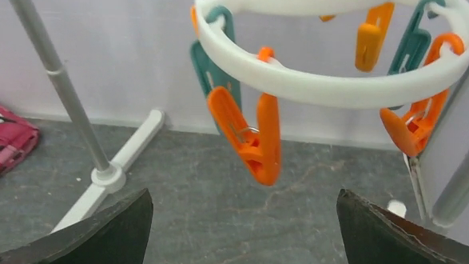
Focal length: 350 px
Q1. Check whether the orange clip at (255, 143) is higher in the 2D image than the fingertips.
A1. yes

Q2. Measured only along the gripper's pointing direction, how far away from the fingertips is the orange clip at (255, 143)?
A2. 1.1 inches

